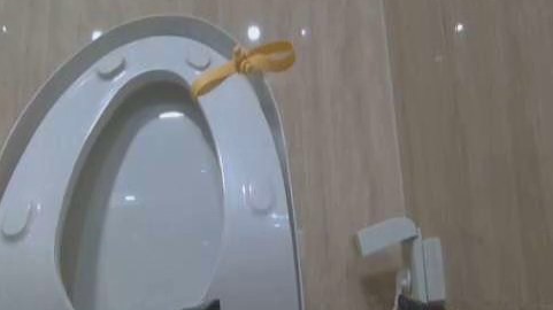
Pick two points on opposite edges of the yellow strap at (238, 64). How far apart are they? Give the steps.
True size ≈ 14.2 cm
Opposite edges: (197, 78), (292, 48)
Size in pixels = √((292 − 197)² + (78 − 48)²) = 100 px
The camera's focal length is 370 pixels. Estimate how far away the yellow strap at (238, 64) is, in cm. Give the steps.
Depth = focal length × true size / size in pixels = 370 × 14.2 / 100 = 52.5 cm
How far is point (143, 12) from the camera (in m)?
0.844
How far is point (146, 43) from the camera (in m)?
0.570
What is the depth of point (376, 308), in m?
0.752
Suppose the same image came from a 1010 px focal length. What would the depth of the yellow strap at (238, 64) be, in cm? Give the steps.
Depth = focal length × true size / size in pixels = 1010 × 14.2 / 100 = 143.4 cm
